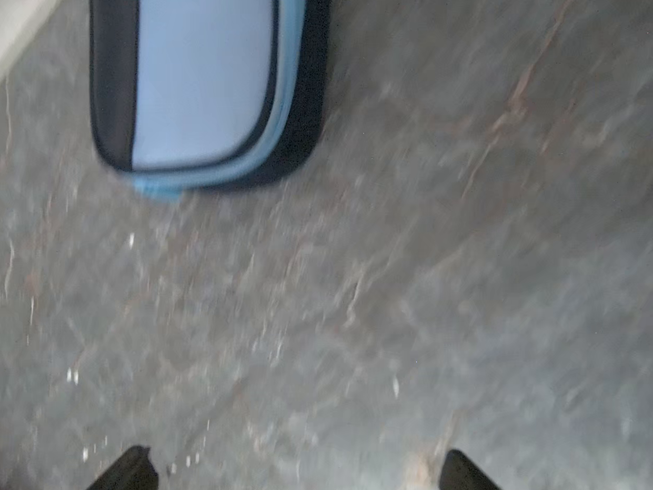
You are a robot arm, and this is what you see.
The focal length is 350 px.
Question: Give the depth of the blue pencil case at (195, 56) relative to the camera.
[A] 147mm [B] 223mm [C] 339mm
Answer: [A]

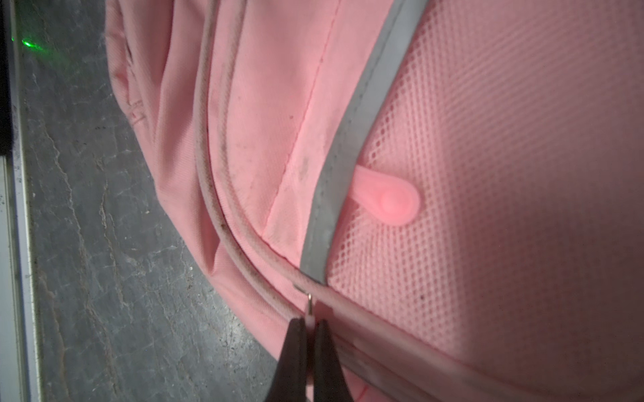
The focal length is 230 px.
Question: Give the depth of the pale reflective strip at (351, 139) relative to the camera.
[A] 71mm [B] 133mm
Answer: [A]

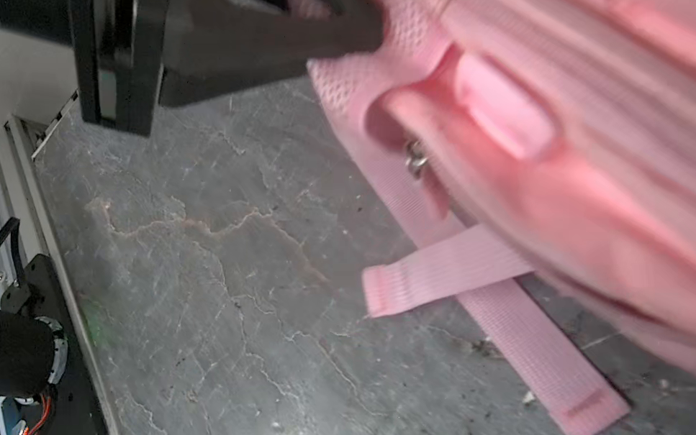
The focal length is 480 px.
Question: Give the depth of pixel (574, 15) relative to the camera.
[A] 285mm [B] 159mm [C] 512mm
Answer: [B]

